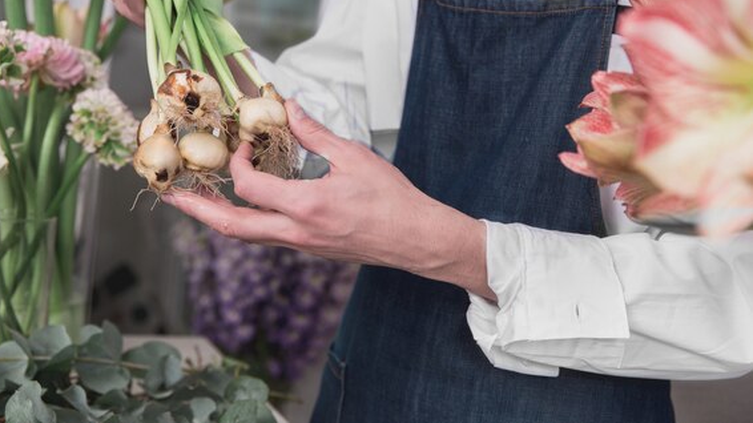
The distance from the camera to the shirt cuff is 35.3 inches.
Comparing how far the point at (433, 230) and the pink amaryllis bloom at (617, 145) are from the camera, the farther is the point at (433, 230).
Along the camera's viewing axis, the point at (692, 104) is 21.5 inches out.
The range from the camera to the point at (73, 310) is 45.2 inches.
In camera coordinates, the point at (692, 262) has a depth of 36.3 inches.
